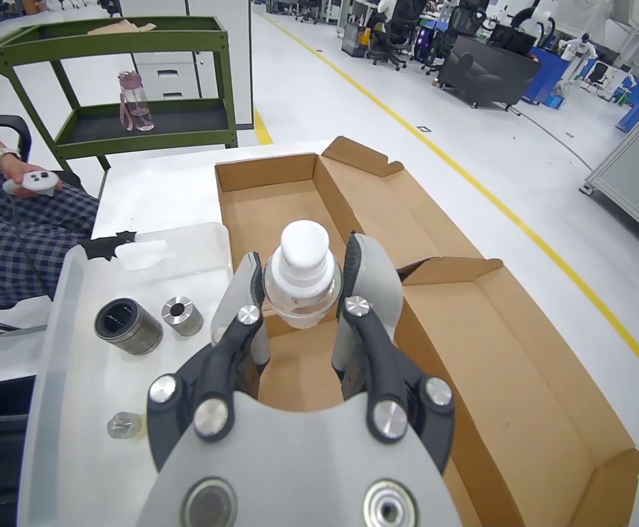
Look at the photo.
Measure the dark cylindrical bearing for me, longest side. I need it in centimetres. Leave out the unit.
8.2
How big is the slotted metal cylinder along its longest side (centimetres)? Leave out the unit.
5.9
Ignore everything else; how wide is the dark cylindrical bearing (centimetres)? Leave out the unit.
5.3
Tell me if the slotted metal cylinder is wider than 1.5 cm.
yes
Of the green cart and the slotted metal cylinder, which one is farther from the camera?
green cart
